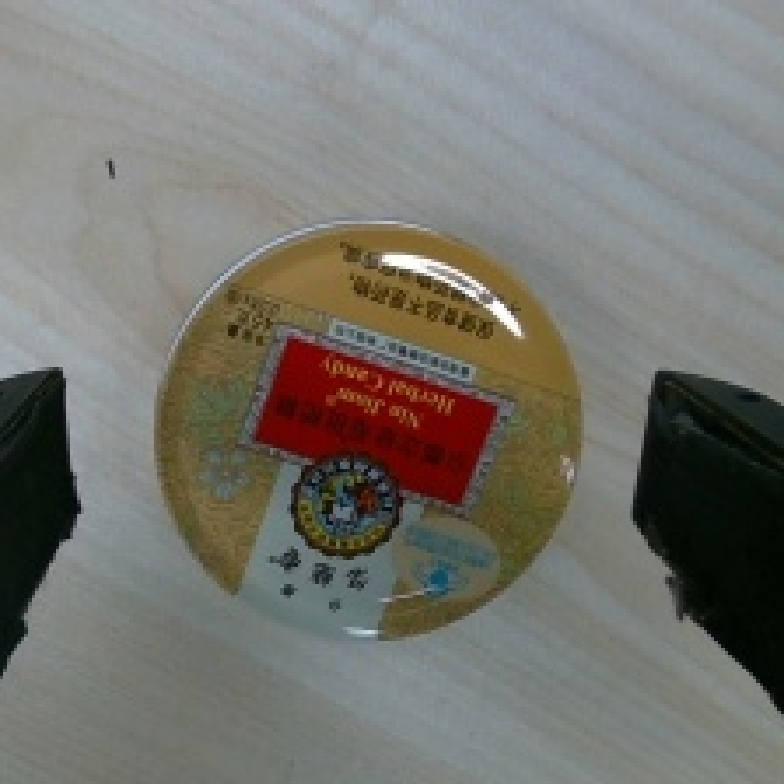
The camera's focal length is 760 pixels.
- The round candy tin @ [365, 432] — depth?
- About 12.3 centimeters.
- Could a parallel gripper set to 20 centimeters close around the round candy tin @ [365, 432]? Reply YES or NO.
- YES.
